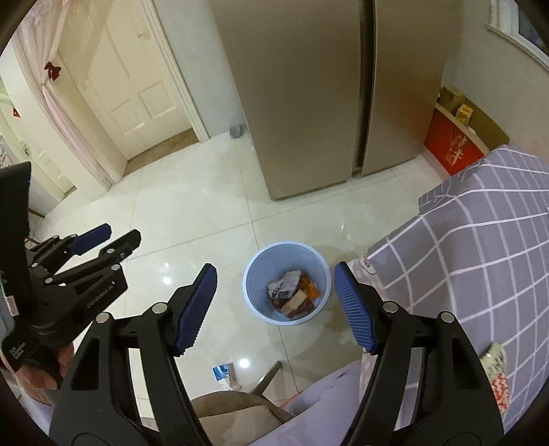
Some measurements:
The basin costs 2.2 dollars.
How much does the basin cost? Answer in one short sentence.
The basin costs 2.2 dollars.
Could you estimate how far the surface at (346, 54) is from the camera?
About 484 mm.
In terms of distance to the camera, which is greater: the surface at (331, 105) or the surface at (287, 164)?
The surface at (287, 164) is farther.
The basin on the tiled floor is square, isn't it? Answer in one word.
Round.
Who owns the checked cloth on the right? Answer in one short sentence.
I can't tell from the photo who owns the checked cloth.
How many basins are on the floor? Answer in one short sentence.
There is one basin on the floor.
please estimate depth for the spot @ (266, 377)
It's about 452 mm away.
